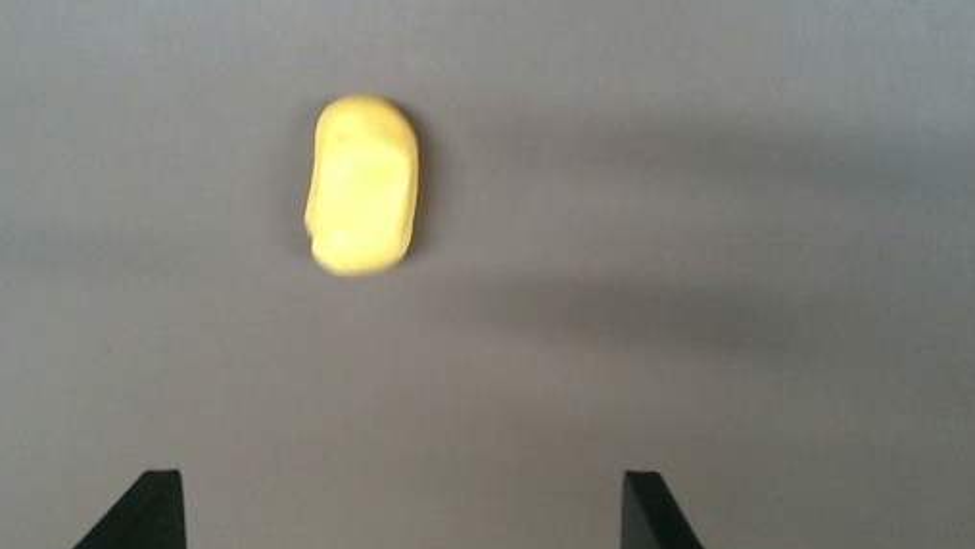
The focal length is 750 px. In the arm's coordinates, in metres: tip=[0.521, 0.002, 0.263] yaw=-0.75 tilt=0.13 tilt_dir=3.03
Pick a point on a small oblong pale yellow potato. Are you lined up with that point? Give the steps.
Small oblong pale yellow potato: pixel (365, 152)
Going straight down, the gripper lands at: (479, 272)
Gap right in the picture ≈ -0.051 m
Gap up in the picture ≈ 0.071 m
Picture right, in the arm's axes = (cos(yaw), sin(yaw)) = (cos(-0.75), sin(-0.75)) = (0.732, -0.682)
Picture up, in the arm's axes = (-sin(yaw), cos(yaw)) = (0.682, 0.732)
Move = gap right · picture right + gap up · picture up = -0.051 · (0.732, -0.682) + 0.071 · (0.682, 0.732) = (0.011, 0.087) m
Target = tip + move = (0.521, 0.002) + (0.011, 0.087) = (0.532, 0.089) m
Length of the move = √(0.011² + 0.087²) = 0.088 m
Lined up (within 0.02 m)? 0.088 ≥ 0.02, so no
